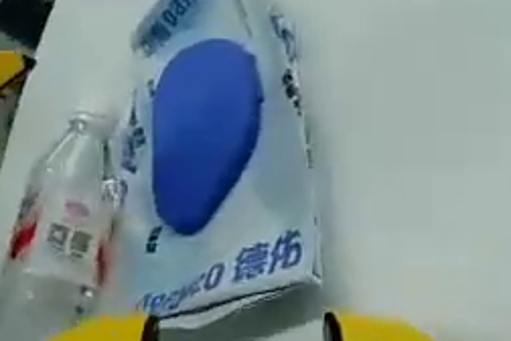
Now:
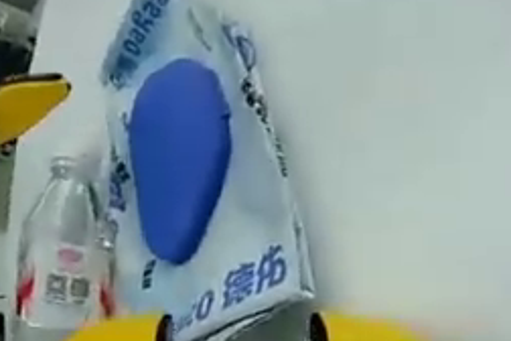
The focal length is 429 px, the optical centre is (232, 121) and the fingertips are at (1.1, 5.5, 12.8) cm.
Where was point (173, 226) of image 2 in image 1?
[187, 197]
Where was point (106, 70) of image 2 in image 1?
[139, 35]
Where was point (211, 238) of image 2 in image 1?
[226, 214]
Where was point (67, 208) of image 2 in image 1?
[80, 161]
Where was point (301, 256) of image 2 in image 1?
[316, 243]
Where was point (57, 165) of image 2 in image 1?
[77, 119]
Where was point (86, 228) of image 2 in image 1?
[95, 184]
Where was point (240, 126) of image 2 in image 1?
[272, 113]
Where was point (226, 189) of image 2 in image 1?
[248, 170]
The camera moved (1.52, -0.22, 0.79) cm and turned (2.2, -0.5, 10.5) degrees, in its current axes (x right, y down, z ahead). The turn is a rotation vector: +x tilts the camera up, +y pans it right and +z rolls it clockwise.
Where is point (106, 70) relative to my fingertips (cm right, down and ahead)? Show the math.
Match in image 1: (139, 35)
Lens distortion: small
With the camera's turn undone = (139, 35) rotated by (-2.2, 0.5, -10.5) degrees = (131, 70)
Parallax in x = 131 - 106 = 25 px
Pixels from centre = 131 - 232 = -101 px
Depth = (focal length × move right - pixels from centre × move ahead) / parallax = (429 × 1.52 - (-101) × 0.79) / 25 = (652.08 - (-79.79)) / 25 = 731.87 / 25 = 29.3 cm
Right of the camera ≈ -8.9 cm
Down from the camera ≈ -3.7 cm
Offset = (right, down, depth) - fingertips = (-8.9, -3.7, 29.3) - (1.1, 5.5, 12.8) = (-10.0, -9.2, 16.5) cm
Would closing now pinch that exact spot? no
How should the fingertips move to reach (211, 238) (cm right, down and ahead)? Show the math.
Match in image 1: (226, 214)
Lens distortion: small
With the camera's turn undone = (226, 214) rotated by (-2.2, 0.5, -10.5) degrees = (248, 231)
Parallax in x = 248 - 211 = 37 px
Pixels from centre = 248 - 232 = 16 px
Depth = (focal length × move right - pixels from centre × move ahead) / parallax = (429 × 1.52 - 16 × 0.79) / 37 = (652.08 - 12.64) / 37 = 639.44 / 37 = 17.3 cm
Right of the camera = (x - centre x) × depth / focal length = (211 - 232) × 17.3 / 429 = -0.8 cm
Down from the camera = (y - centre y) × depth / focal length = (238 - 121) × 17.3 / 429 = 4.7 cm
Offset = (right, down, depth) - fingertips = (-0.8, 4.7, 17.3) - (1.1, 5.5, 12.8) = (-1.9, -0.8, 4.5) cm
Would closing now pinch that exact spot? no
